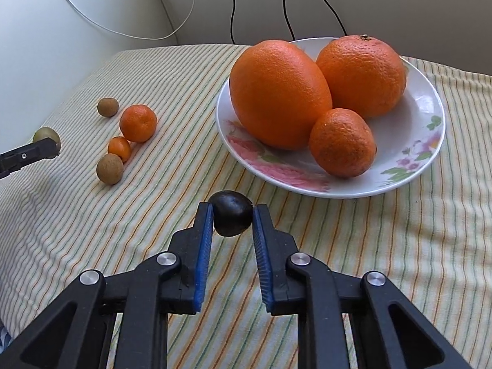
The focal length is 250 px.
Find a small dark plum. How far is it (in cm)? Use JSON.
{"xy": [232, 213], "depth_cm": 11.9}
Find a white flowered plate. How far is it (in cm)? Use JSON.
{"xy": [420, 151], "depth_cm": 12.2}
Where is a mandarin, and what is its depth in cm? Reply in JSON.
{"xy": [343, 143], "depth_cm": 11.6}
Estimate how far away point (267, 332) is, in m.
0.10
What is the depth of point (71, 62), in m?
0.38
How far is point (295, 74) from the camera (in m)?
0.14
